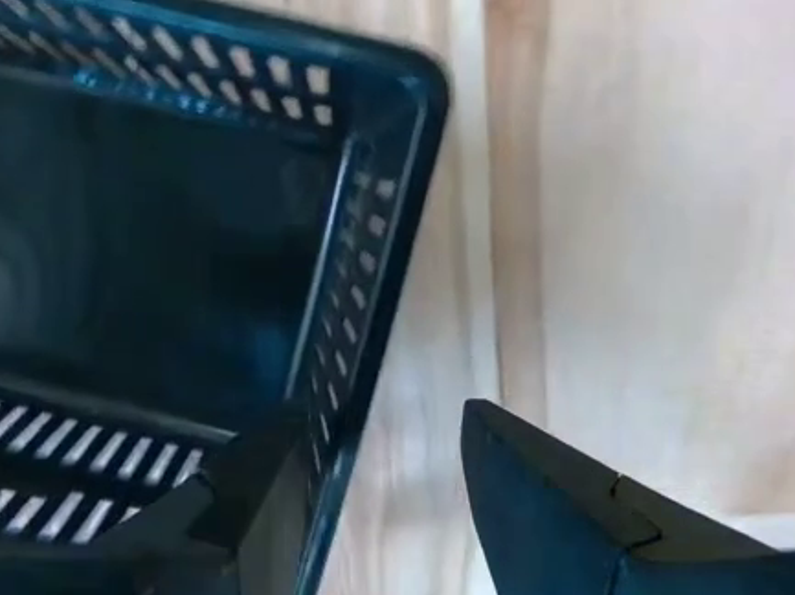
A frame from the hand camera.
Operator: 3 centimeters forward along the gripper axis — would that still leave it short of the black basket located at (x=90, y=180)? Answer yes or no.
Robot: Yes
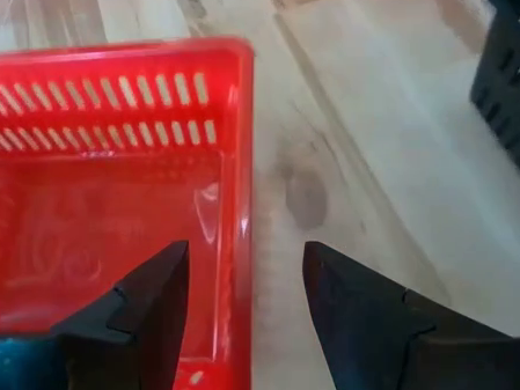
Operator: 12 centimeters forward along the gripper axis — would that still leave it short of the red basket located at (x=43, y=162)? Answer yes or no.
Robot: No
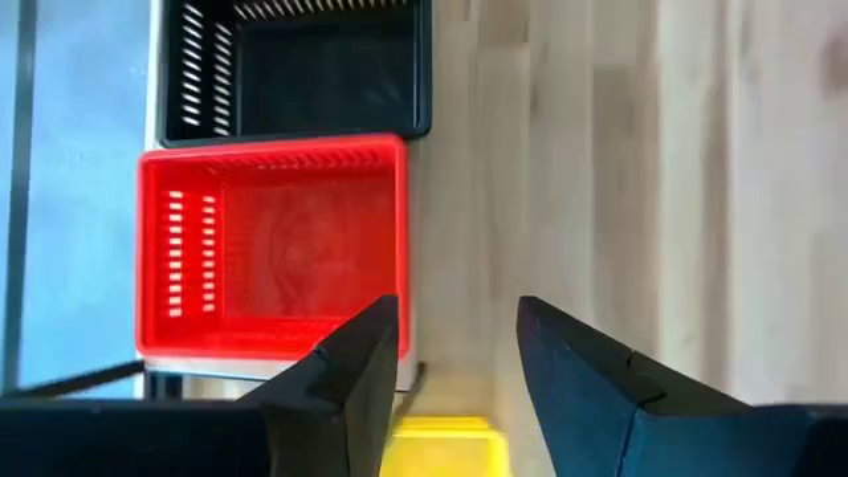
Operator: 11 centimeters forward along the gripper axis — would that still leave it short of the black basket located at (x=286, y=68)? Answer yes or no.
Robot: Yes
